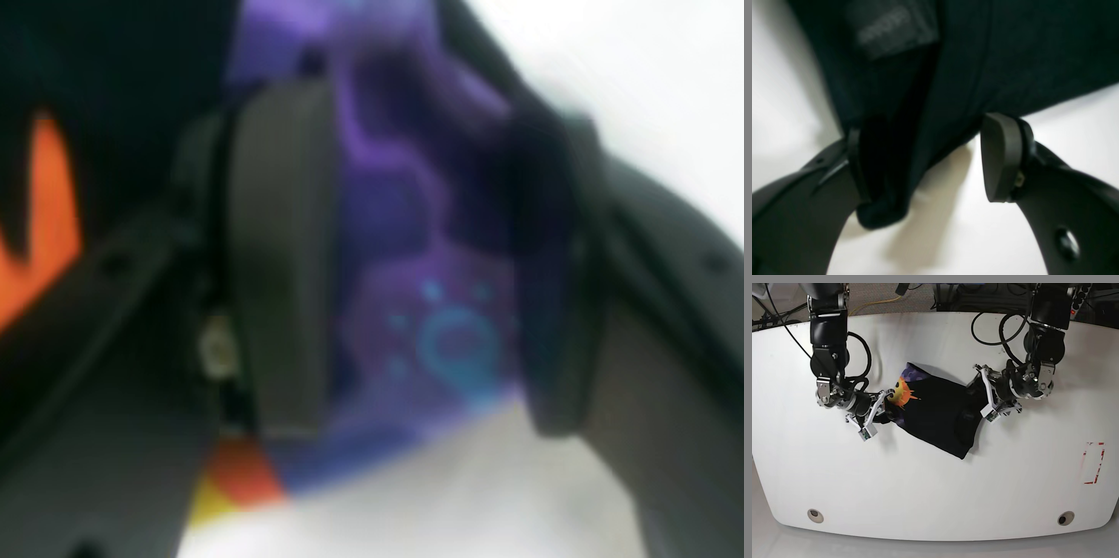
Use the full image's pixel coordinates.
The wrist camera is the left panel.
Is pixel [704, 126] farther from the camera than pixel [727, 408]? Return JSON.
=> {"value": true}
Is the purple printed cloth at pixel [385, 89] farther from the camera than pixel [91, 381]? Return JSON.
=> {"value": true}
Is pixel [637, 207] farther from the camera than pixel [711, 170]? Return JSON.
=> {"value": false}
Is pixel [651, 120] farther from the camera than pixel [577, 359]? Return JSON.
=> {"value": true}
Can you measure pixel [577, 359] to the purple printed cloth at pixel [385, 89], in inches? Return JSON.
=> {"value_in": 1.9}
